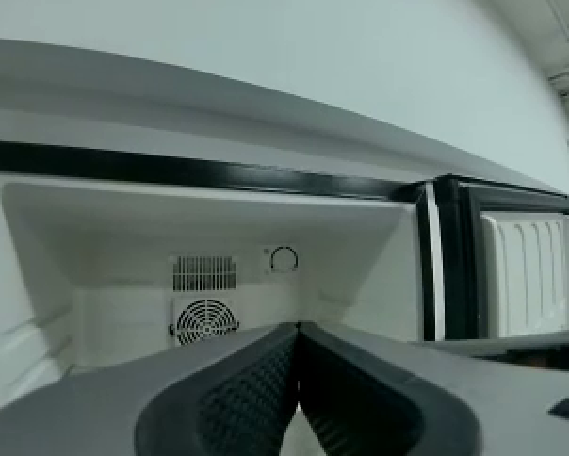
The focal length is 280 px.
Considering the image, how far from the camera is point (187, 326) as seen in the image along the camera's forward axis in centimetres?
36.6

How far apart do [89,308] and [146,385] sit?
32.8cm

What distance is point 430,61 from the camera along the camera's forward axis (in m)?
0.814

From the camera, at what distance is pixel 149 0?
379 millimetres

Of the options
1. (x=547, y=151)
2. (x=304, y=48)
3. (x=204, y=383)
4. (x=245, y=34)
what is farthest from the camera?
(x=547, y=151)

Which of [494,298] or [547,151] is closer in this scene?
[494,298]

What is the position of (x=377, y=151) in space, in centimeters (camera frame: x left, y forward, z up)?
(-28.7, 82.4, 23.1)

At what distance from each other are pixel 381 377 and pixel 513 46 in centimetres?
279.0

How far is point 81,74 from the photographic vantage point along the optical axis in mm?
389

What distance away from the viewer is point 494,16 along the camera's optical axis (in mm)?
1506

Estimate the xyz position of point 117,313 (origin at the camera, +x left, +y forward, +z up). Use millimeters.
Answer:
(211, 332, -113)

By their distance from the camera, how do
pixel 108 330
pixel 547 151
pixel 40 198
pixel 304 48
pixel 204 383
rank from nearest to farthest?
1. pixel 204 383
2. pixel 40 198
3. pixel 108 330
4. pixel 304 48
5. pixel 547 151

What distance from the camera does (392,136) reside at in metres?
0.720

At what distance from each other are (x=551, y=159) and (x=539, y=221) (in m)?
2.153

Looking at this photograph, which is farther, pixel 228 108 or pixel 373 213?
pixel 228 108

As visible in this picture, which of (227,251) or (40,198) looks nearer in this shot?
(40,198)

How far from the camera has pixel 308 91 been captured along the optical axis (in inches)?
20.86

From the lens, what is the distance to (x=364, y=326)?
0.341m

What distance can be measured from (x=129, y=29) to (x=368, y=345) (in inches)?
20.98

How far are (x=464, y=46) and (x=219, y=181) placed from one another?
1.441 m

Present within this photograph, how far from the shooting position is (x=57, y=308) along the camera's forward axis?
0.255m

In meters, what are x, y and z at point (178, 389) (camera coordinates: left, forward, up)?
(0.028, 0.069, -0.043)

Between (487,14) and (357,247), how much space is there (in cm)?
225.3
